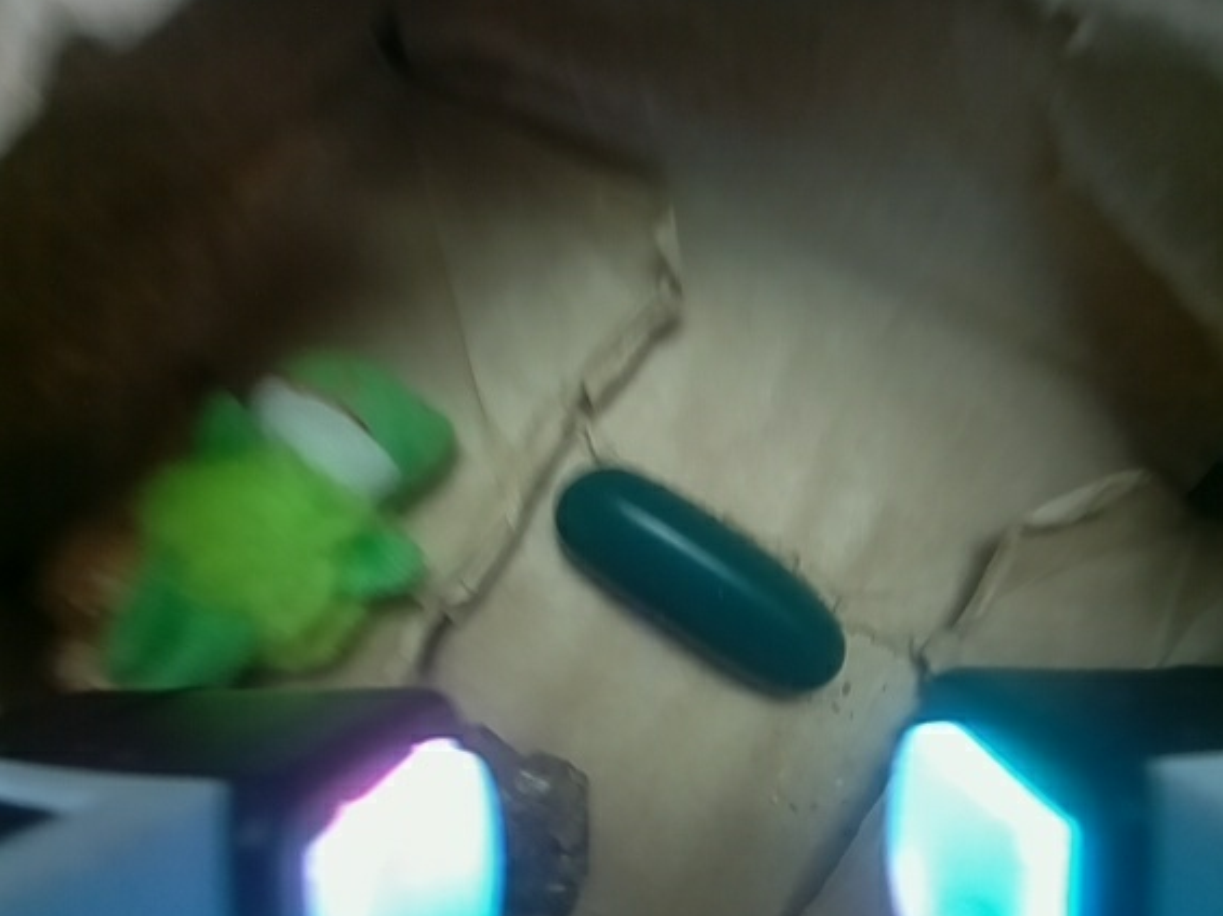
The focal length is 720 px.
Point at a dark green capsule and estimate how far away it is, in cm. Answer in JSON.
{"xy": [700, 574], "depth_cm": 14.9}
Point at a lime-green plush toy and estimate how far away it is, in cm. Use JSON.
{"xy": [267, 522], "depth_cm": 12.6}
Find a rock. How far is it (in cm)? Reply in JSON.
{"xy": [548, 828], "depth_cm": 14.5}
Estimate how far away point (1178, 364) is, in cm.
16.2
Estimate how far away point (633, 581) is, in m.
0.152
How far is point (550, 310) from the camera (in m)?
0.172
